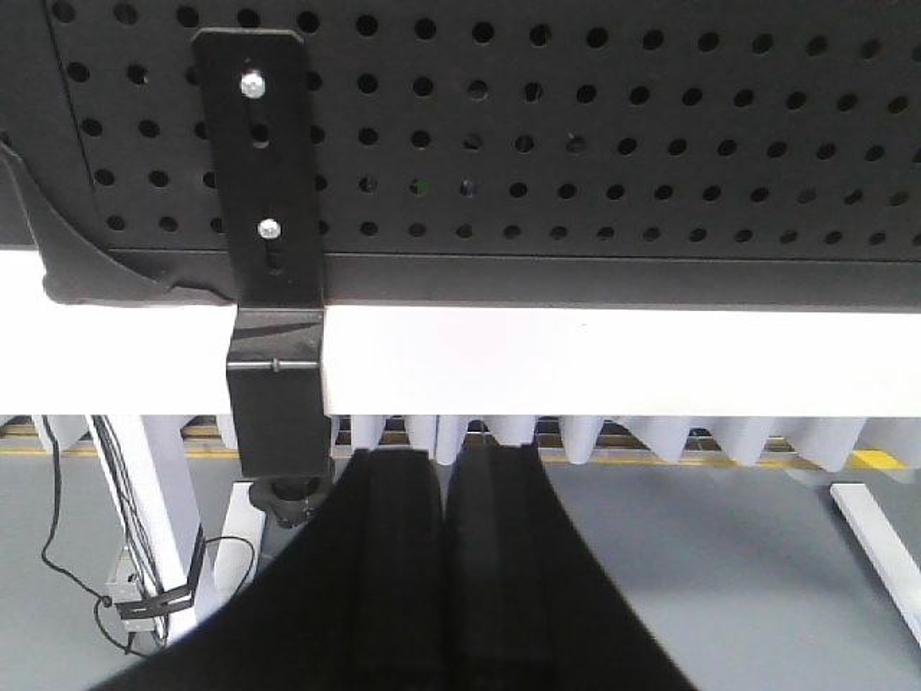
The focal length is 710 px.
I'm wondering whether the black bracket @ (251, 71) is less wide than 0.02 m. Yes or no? No.
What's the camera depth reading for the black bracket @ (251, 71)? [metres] 0.206 m.
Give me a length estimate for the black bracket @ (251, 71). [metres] 0.150 m.
